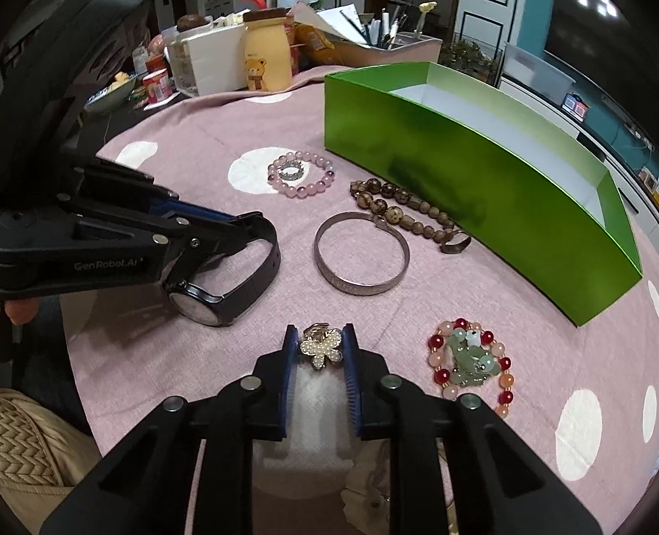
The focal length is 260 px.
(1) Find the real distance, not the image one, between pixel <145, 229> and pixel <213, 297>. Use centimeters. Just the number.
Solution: 4.6
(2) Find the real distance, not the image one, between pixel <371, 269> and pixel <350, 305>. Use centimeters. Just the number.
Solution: 2.8
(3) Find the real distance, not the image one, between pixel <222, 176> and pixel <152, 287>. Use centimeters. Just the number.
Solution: 11.3
